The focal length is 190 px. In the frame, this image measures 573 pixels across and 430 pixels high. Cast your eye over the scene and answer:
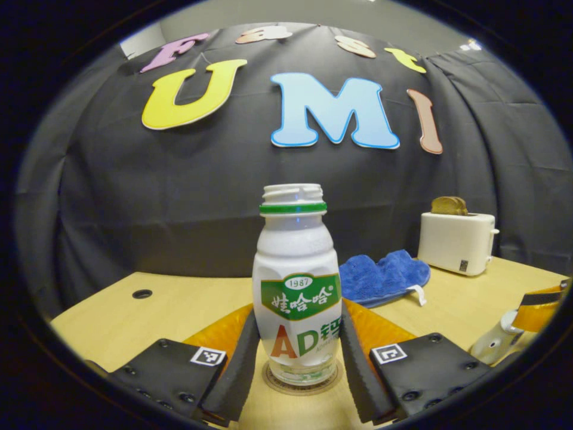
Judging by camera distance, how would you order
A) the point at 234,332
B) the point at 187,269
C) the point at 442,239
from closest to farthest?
the point at 234,332 < the point at 442,239 < the point at 187,269

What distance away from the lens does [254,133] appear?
16.29 inches

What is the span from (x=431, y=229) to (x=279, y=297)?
0.462 meters

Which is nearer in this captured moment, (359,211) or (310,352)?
(310,352)

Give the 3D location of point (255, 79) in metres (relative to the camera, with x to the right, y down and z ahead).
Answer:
(-0.092, -0.432, 0.400)

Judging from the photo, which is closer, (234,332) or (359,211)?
(234,332)

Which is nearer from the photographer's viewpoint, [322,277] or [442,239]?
[322,277]

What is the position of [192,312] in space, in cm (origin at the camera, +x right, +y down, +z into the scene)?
(-18.9, 21.6, 29.9)

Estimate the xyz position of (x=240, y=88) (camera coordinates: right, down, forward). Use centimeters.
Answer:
(-13.1, -38.9, 40.0)

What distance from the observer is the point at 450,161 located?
442 mm

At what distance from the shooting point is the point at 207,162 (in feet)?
1.356

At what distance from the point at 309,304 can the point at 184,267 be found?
0.472 meters

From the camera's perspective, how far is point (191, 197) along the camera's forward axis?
1.374ft

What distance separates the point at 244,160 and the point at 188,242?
0.873 ft

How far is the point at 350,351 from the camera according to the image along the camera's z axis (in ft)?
0.233

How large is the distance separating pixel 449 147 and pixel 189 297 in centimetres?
92.5

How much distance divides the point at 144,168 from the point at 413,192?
756mm

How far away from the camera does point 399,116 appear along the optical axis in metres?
0.431

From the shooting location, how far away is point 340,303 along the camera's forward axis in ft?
0.339

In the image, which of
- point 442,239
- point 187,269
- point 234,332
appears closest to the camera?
point 234,332

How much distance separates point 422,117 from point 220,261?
2.623ft

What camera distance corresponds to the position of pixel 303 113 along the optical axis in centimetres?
41.6

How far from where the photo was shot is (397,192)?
44.4cm
